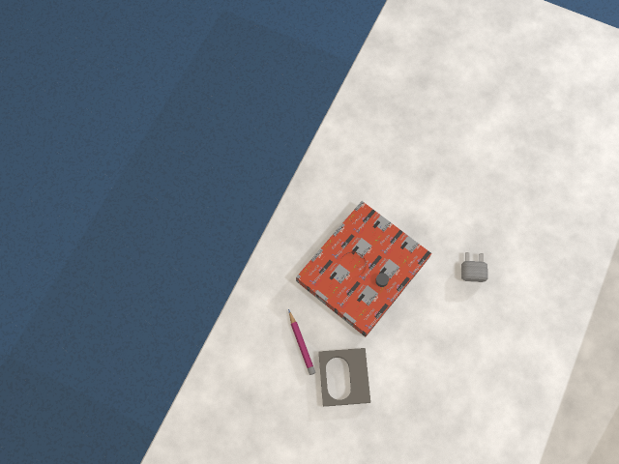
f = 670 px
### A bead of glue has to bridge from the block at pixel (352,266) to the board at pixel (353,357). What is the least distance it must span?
roughly 18 millimetres

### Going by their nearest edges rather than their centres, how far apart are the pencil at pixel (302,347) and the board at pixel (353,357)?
roughly 7 millimetres

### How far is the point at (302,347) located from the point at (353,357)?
roughly 78 millimetres

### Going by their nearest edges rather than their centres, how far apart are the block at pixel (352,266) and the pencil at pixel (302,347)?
roughly 42 millimetres

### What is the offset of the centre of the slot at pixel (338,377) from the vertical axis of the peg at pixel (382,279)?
roughly 159 millimetres

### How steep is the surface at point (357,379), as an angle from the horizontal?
roughly 0°

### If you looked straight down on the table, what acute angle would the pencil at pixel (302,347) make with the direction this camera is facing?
roughly 20°

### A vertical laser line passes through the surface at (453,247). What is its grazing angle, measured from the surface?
roughly 90°

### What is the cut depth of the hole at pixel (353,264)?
roughly 4 millimetres

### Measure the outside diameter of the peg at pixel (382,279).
roughly 19 millimetres

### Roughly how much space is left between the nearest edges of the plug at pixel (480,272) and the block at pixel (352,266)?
roughly 50 millimetres

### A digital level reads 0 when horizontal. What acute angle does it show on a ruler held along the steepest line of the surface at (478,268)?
roughly 1°

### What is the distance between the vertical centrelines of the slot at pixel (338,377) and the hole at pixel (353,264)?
roughly 172 millimetres

